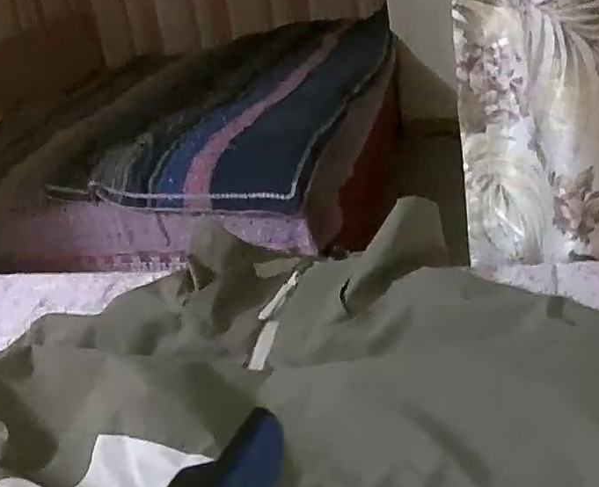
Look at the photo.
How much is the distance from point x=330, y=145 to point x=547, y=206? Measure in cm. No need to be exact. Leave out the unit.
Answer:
106
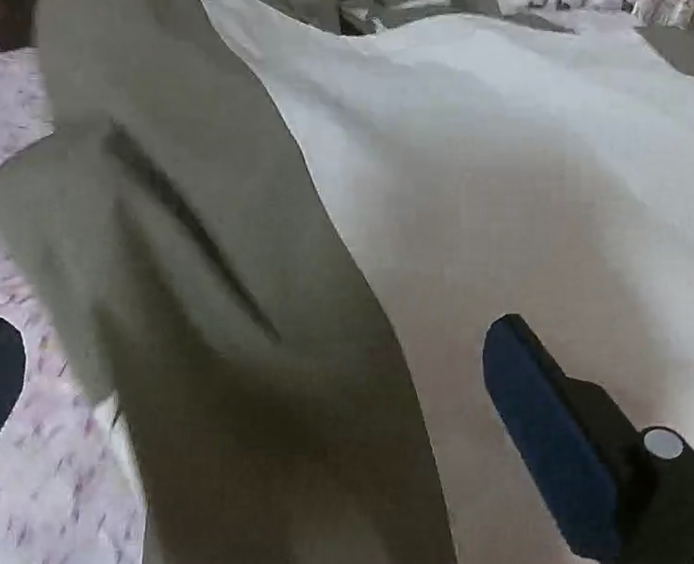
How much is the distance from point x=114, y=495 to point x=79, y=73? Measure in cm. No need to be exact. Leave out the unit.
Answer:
17
